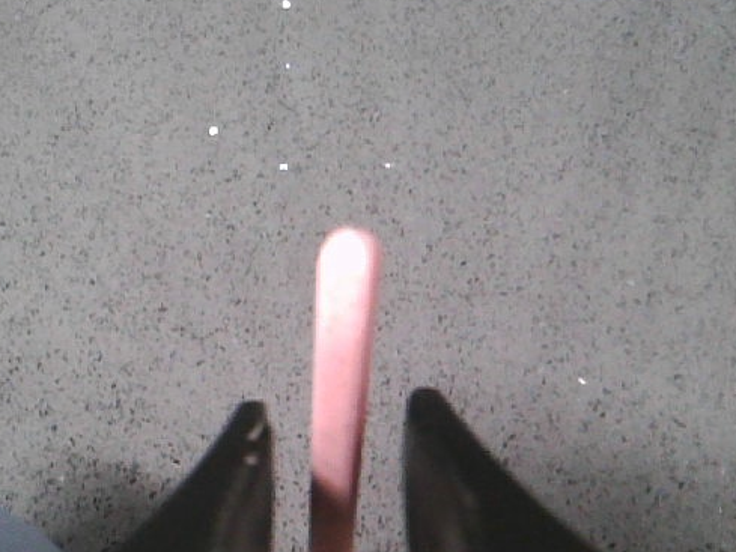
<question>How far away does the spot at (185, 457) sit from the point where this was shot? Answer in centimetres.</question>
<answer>The depth is 29.6 centimetres.</answer>
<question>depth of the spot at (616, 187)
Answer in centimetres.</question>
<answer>I'd say 34.0 centimetres.</answer>
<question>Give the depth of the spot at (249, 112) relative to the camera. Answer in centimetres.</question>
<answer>38.2 centimetres, roughly.</answer>
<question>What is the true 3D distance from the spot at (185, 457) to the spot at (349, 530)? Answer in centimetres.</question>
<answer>Somewhere around 19.6 centimetres.</answer>
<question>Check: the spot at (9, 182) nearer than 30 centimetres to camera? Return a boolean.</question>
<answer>false</answer>
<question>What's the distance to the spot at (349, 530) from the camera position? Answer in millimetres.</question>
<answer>The depth is 116 millimetres.</answer>
